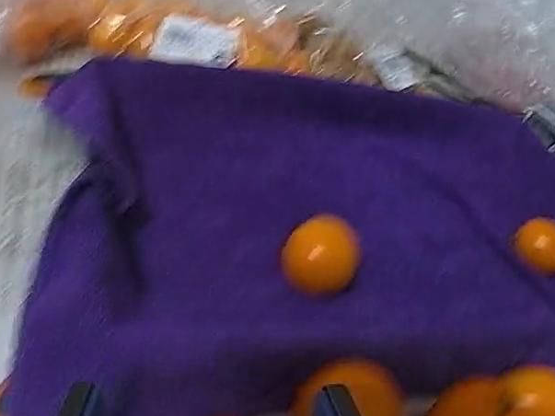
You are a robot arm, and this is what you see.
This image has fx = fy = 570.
Is the small orange @ x=322, y=252 narrow enough to be grasped by fingers that can open only to 0.65 in? -> No
Versus the small orange @ x=322, y=252, is the purple towel @ x=159, y=294 further right or further left in the image? -> left
